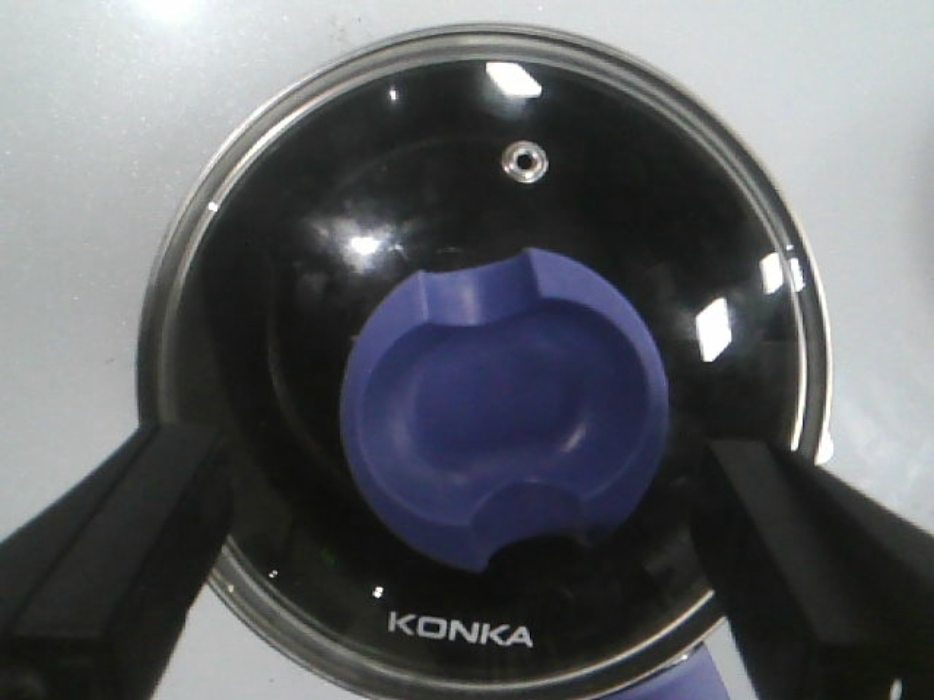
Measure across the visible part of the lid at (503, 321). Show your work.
Real size ≈ 17.2 cm
Endpoints: (306, 664), (649, 70)
Size in the image = √((649 − 306)² + (664 − 70)²) = 686 px
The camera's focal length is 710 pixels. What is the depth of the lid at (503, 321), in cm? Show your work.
Distance from the camera = focal length × real size ÷ size in the image = 710 × 17.2 ÷ 686 = 17.8 cm
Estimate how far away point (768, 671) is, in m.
0.083
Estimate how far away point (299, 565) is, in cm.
17.9
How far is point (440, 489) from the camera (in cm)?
13.2
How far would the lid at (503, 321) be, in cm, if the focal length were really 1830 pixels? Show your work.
Distance from the camera = focal length × real size ÷ size in the image = 1830 × 17.2 ÷ 686 = 45.9 cm
